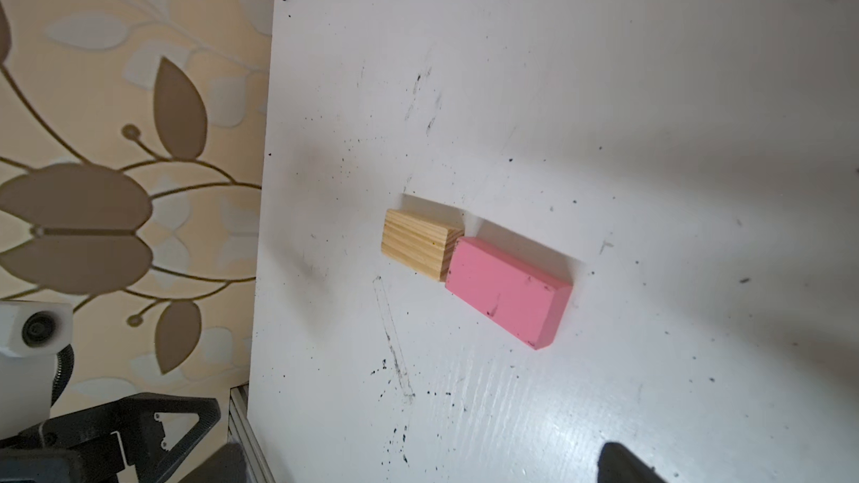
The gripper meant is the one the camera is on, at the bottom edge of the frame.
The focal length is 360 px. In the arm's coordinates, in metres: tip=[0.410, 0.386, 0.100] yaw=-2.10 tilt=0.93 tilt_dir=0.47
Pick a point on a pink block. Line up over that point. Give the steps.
Pink block: at (507, 291)
Spot straight below the gripper: (575, 387)
Offset right in the image: about -0.025 m
Offset up in the image: about 0.039 m
Image right, in the arm's axes = (cos(yaw), sin(yaw)) = (cos(-2.10), sin(-2.10)) = (-0.505, -0.863)
Image up, in the arm's axes = (-sin(yaw), cos(yaw)) = (0.863, -0.505)
Move = offset right * image right + offset up * image up = -0.025 * (-0.505, -0.863) + 0.039 * (0.863, -0.505) = (0.046, 0.002) m
Target = tip + move = (0.410, 0.386) + (0.046, 0.002) = (0.456, 0.388) m
Length of the move = sqrt(0.046^2 + 0.002^2) = 0.046 m
Already lined up (within 0.02 m)? 0.046 >= 0.02, so no
